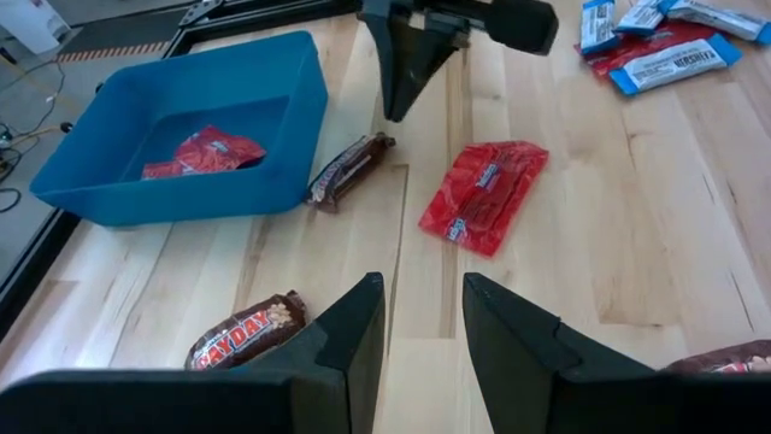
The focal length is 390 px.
Question: the red packet at 490,176 how wide
Answer: From the image, the width of the red packet at 490,176 is estimated at 2.4 inches.

Question: How far off is the red packet at 490,176 from the bin at 247,88?
Answer: The direct distance between the bin at 247,88 and the red packet at 490,176 works out to 12.0 inches.

Question: From this vantage point, how far off is the brown PayDay bar at 260,327?
Answer: The camera sees the brown PayDay bar at 260,327 at a depth of 10.4 inches.

